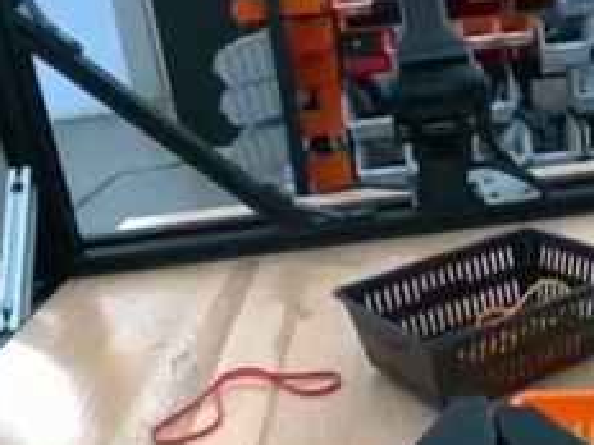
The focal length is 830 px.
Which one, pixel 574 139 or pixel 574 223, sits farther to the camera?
pixel 574 139

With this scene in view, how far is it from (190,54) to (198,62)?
4.8cm

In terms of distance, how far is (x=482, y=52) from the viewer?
2.23 m

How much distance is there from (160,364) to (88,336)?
0.10m

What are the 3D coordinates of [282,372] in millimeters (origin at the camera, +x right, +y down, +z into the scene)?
(-8, 97, 532)

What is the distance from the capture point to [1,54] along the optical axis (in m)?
0.74

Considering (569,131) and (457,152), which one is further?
(569,131)

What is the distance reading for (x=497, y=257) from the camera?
0.55 meters

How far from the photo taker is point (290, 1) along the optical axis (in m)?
2.59

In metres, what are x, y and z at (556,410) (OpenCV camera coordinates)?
(0.110, 0.079, 0.333)

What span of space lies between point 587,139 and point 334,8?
0.84m

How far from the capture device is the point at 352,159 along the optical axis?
267.5 centimetres

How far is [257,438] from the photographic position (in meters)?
0.46

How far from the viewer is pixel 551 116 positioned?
7.573 feet

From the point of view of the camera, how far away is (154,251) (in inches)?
30.81

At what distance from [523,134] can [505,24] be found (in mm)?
315

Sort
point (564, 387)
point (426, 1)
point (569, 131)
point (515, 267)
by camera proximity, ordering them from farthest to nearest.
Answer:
point (569, 131), point (426, 1), point (515, 267), point (564, 387)

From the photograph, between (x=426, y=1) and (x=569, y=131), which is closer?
(x=426, y=1)

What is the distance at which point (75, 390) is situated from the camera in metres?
0.56

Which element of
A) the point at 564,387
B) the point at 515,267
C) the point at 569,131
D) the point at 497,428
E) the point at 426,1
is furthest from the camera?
the point at 569,131

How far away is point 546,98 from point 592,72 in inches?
5.63

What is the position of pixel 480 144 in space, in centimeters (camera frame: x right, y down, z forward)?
(17.3, -7.3, 77.1)

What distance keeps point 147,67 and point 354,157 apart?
176.3cm
